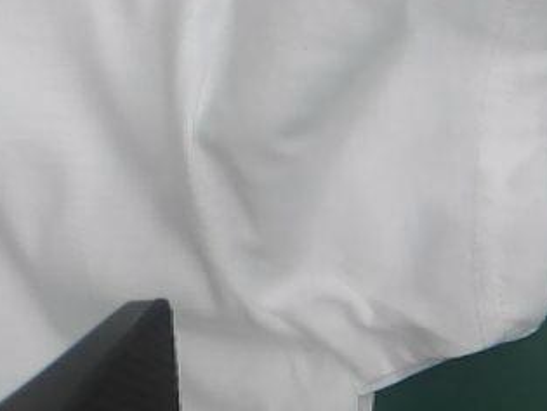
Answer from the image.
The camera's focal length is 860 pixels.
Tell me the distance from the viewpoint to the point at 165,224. It's about 9.4 in away.
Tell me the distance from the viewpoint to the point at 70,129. It's about 9.7 in away.
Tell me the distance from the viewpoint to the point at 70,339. It's about 9.9 in away.
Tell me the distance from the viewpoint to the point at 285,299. It's about 9.3 in away.
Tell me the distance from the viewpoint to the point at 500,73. It's about 8.9 in away.
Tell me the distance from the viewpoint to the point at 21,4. It's about 9.7 in away.
